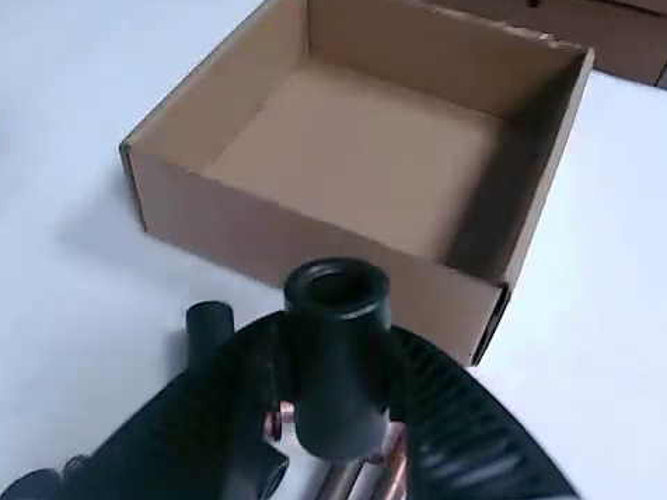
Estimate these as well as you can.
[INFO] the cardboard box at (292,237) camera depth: 243 mm
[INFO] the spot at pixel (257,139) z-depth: 325 mm
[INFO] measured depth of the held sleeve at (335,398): 128 mm
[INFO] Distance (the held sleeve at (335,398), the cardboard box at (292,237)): 122 mm
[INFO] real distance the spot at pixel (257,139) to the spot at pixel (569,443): 203 mm
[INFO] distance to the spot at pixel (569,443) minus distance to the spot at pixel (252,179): -76 mm
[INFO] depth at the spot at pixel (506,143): 334 mm
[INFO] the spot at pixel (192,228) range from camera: 262 mm
